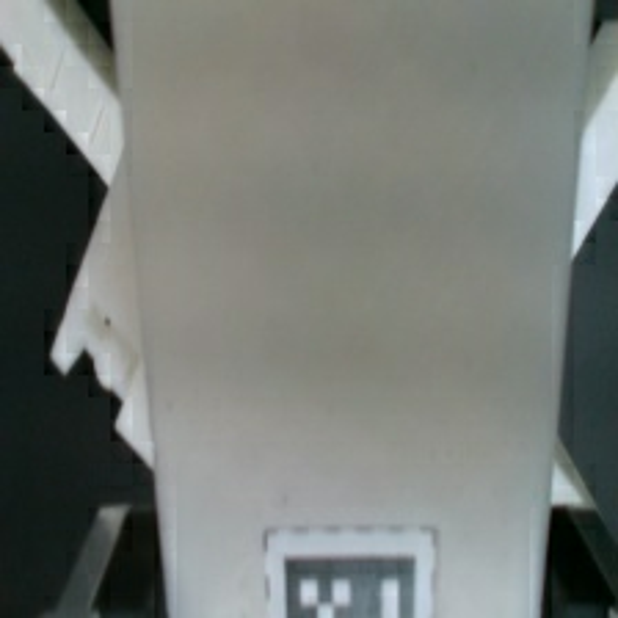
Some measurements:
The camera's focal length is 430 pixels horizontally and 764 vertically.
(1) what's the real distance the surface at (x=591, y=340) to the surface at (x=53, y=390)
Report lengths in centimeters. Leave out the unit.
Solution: 28.9
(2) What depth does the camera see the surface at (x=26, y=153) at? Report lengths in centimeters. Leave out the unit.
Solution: 21.7
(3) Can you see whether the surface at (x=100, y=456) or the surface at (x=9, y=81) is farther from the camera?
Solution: surface at (x=100, y=456)
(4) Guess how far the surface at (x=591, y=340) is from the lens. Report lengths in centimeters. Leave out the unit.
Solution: 23.1
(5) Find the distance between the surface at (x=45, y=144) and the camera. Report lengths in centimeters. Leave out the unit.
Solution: 21.7
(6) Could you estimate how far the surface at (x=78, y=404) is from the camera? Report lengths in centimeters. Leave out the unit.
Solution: 24.1
